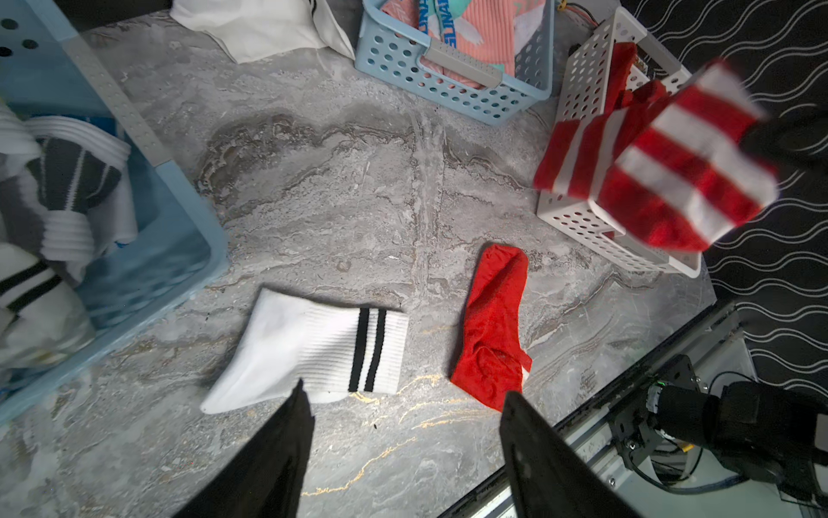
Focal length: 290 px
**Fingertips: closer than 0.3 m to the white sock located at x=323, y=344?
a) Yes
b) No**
a

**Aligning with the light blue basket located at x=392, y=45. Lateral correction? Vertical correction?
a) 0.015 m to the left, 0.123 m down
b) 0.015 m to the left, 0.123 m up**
b

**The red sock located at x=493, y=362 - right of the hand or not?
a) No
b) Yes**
b

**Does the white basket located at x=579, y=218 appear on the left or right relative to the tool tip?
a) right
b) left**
a

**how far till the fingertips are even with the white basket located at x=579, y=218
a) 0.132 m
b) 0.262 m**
b

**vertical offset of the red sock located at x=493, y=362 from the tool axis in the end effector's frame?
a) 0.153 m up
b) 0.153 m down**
b

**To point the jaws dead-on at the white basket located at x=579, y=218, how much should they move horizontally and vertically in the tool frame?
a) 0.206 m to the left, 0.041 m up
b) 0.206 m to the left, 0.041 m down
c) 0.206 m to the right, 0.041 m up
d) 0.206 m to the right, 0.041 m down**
d

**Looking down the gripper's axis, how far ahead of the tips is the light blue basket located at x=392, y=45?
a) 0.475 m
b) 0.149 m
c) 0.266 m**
c

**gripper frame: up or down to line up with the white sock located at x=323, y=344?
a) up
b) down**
b

